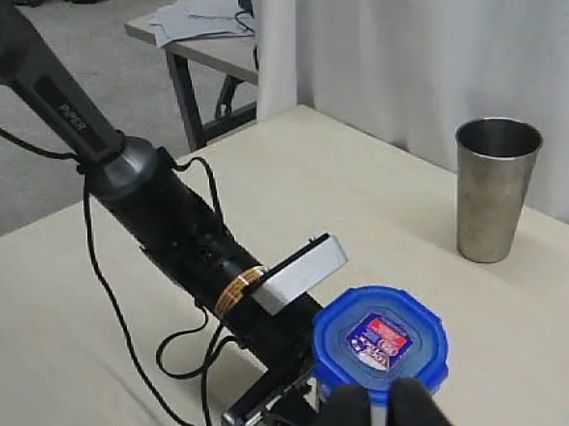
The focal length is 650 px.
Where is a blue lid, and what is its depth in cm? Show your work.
Position in the image: (377, 336)
Edges: (314, 345), (447, 345)
Span in the image = 447 − 314 = 133 px
True span ≈ 8.3 cm
Depth = focal length × true span / span in the image = 650 × 8.3 / 133 = 40.6 cm
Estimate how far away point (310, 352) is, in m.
0.478
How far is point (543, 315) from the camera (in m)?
0.681
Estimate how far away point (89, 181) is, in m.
0.472
